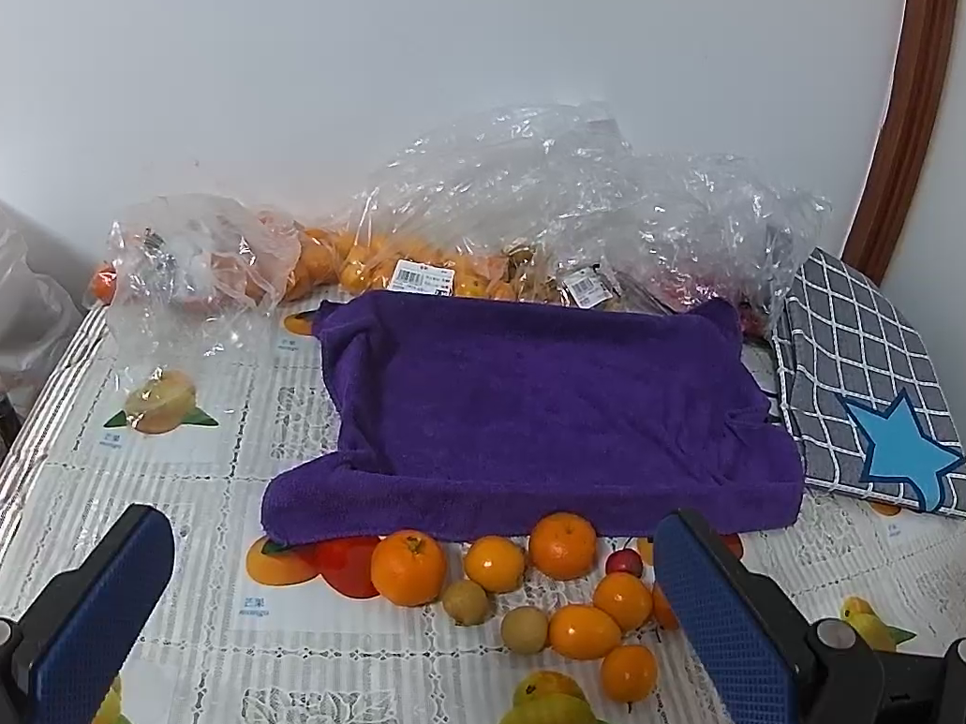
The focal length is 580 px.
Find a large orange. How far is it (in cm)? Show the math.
Position in the image: (410, 565)
Edge pixels: (371, 568), (446, 568)
Size in pixels = 446 − 371 = 75 px
True size ≈ 4.1 cm
Depth = focal length × true size ÷ size in pixels = 580 × 4.1 ÷ 75 = 31.7 cm
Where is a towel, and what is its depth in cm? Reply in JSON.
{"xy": [483, 417], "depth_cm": 42.7}
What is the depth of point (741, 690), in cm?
6.7
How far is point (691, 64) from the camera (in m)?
0.53
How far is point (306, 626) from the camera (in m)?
0.28
